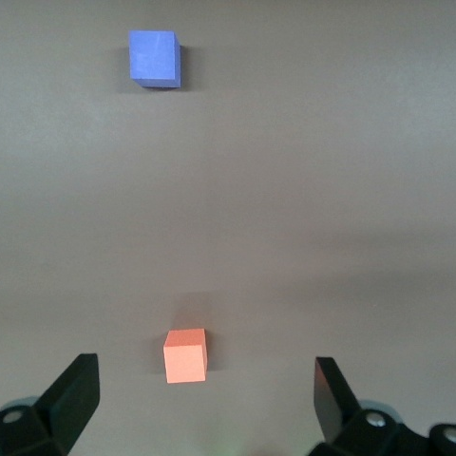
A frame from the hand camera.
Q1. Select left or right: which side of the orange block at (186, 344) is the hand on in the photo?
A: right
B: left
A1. A

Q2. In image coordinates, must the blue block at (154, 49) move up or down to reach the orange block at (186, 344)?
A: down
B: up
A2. A

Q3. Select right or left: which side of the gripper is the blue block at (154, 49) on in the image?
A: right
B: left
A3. B

